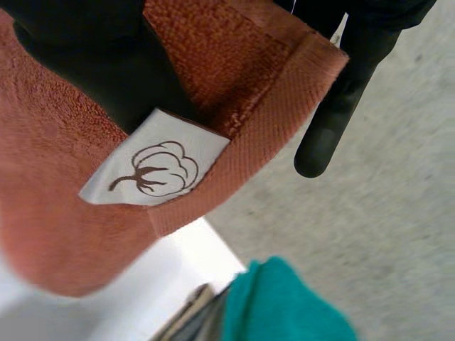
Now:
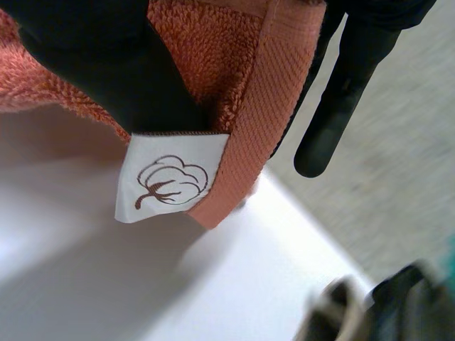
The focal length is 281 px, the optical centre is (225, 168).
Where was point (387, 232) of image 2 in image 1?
[271, 247]
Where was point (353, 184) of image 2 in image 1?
[249, 210]
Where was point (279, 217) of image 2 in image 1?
[189, 233]
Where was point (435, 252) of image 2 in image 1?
[301, 262]
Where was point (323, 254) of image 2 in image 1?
[222, 262]
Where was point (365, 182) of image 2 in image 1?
[257, 209]
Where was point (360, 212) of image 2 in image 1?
[253, 231]
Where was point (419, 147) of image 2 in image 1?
[293, 187]
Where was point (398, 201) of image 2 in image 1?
[279, 224]
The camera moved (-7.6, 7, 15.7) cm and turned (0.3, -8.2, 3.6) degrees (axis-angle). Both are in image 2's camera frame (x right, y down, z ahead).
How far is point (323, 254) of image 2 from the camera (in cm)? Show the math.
Same point in image 1: (222, 262)
Lens distortion: small
With the camera's turn undone = (222, 262) rotated by (-0.3, 8.2, -3.6) degrees = (269, 263)
Shift in x = 269 − 323 = -54 px
Pixels from centre = 269 − 225 = 44 px
Depth = (focal length × move right − pixels from centre × move ahead) ÷ shift = (281 × (-7.6) − 44 × 15.7) ÷ (-54) = (-2135.6 − 690.8) ÷ (-54) = -2826.4 ÷ (-54) = 52.3 cm
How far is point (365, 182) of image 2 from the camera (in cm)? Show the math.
Same point in image 1: (257, 209)
Lens distortion: small
With the camera's turn undone = (257, 209) rotated by (-0.3, 8.2, -3.6) degrees = (301, 208)
Shift in x = 301 − 365 = -64 px
Pixels from centre = 301 − 225 = 76 px
Depth = (focal length × move right − pixels from centre × move ahead) ÷ shift = (281 × (-7.6) − 76 × 15.7) ÷ (-64) = (-2135.6 − 1193.2) ÷ (-64) = -3328.8 ÷ (-64) = 52.0 cm
